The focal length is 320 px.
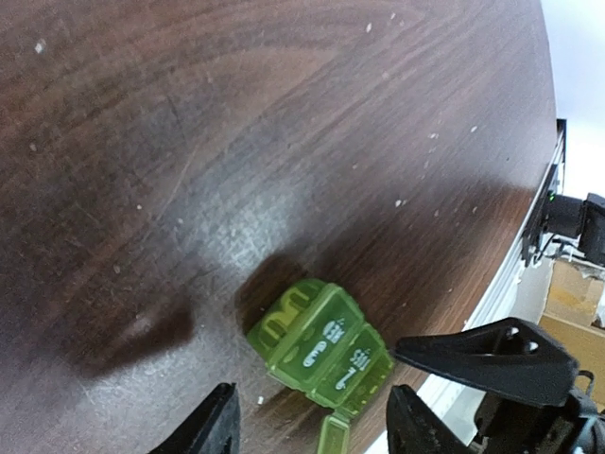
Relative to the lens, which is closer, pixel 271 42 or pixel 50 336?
pixel 50 336

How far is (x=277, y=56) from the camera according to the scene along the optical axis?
102 millimetres

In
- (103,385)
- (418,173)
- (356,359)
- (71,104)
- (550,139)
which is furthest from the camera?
(550,139)

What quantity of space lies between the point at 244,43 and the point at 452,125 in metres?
0.146

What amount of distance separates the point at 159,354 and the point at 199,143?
7.5cm

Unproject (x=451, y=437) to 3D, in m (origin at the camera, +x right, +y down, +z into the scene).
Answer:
(0.033, 0.048, 0.060)

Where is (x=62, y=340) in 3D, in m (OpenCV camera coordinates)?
(-0.080, 0.033, 0.077)

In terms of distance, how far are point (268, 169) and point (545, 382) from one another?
0.138 meters

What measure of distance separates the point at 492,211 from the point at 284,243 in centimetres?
22.7

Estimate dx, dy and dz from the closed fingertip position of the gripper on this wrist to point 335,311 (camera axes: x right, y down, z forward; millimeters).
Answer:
(8, -25, 22)

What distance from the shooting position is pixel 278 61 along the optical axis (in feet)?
0.337

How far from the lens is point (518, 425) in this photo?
0.417 ft

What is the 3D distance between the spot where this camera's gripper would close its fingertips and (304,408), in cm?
7.8

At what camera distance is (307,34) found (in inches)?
4.20

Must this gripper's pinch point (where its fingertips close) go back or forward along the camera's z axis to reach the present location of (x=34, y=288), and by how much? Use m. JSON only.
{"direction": "back", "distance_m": 0.024}

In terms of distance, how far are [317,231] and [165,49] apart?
90 mm

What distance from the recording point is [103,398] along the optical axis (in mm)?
89

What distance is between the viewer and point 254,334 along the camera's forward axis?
0.119 metres

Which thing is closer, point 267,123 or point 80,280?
point 80,280

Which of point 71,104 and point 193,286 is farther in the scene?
point 193,286

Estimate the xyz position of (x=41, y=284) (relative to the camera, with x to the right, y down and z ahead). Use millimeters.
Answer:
(-80, 14, 71)

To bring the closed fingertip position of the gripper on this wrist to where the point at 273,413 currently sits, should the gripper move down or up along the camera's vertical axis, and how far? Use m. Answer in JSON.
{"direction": "down", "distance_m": 0.037}

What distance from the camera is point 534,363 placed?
9.9 centimetres

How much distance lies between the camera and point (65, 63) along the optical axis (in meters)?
0.061

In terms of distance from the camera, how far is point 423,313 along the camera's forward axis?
21.5 centimetres

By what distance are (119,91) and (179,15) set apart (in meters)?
0.031

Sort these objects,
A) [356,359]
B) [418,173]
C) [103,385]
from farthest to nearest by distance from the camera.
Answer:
[418,173] > [356,359] > [103,385]
